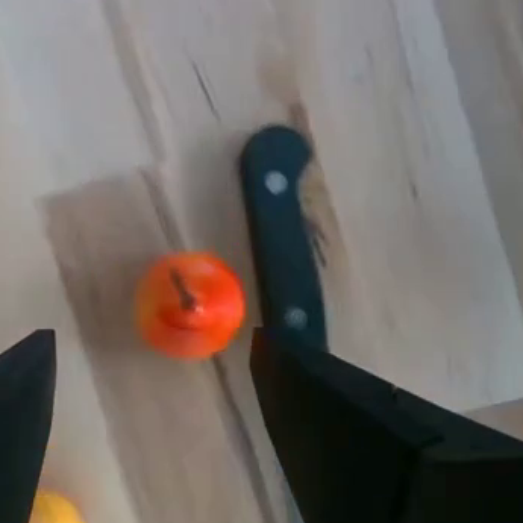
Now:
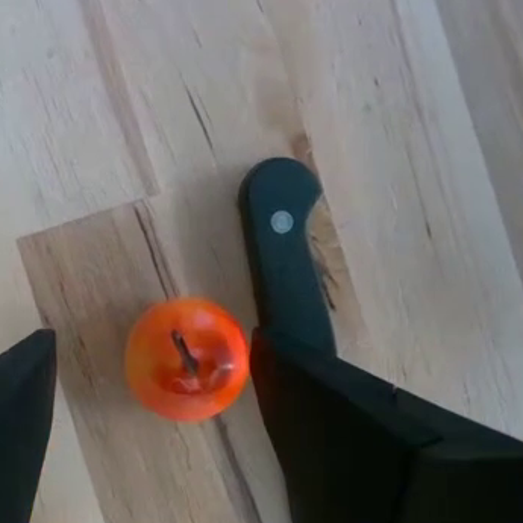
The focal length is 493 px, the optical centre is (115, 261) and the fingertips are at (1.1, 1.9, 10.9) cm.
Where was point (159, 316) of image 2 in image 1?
[164, 264]
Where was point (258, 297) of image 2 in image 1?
[254, 253]
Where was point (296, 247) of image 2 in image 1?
[289, 207]
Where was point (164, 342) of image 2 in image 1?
[168, 285]
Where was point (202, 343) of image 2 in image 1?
[202, 287]
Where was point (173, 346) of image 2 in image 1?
[176, 288]
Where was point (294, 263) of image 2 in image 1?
[287, 221]
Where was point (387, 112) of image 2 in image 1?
[378, 83]
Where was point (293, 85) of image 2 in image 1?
[291, 58]
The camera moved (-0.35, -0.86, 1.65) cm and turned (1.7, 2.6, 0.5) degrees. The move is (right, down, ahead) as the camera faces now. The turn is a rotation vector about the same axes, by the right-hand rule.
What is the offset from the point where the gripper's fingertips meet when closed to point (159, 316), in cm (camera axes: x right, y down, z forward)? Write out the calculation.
Match in image 1: (164, 264)
Lens distortion: small
With the camera's turn undone = (164, 264) rotated by (-1.7, -2.6, -0.5) degrees = (142, 278)
Shift in y = 278 - 316 = -38 px
Pixels from centre = 278 - 261 = 17 px
Depth = (focal length × move down - pixels from centre × move ahead) / shift = (493 × (-0.86) - 17 × 1.65) / (-38) = (-423.98 - 28.05) / (-38) = -452.03 / (-38) = 11.9 cm
Right of the camera = (x - centre x) × depth / focal length = (159 - 115) × 11.9 / 493 = 1.1 cm
Down from the camera = (y - centre y) × depth / focal length = (316 - 261) × 11.9 / 493 = 1.3 cm
Offset = (right, down, depth) - fingertips = (1.1, 1.3, 11.9) - (1.1, 1.9, 10.9) = (0.0, -0.6, 1.0) cm
Between the fingers? maybe
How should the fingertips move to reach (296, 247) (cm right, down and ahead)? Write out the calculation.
Match in image 1: (289, 207)
Lens distortion: small
With the camera's turn undone = (289, 207) rotated by (-1.7, -2.6, -0.5) degrees = (263, 221)
Shift in x = 263 - 296 = -33 px
Pixels from centre = 263 - 115 = 148 px
Depth = (focal length × move right - pixels from centre × move ahead) / shift = (493 × (-0.35) - 148 × 1.65) / (-33) = (-172.55 - 244.2) / (-33) = -416.75 / (-33) = 12.6 cm
Right of the camera = (x - centre x) × depth / focal length = (296 - 115) × 12.6 / 493 = 4.6 cm
Down from the camera = (y - centre y) × depth / focal length = (247 - 261) × 12.6 / 493 = -0.4 cm
Offset = (right, down, depth) - fingertips = (4.6, -0.4, 12.6) - (1.1, 1.9, 10.9) = (3.5, -2.3, 1.7) cm
Between the fingers? no
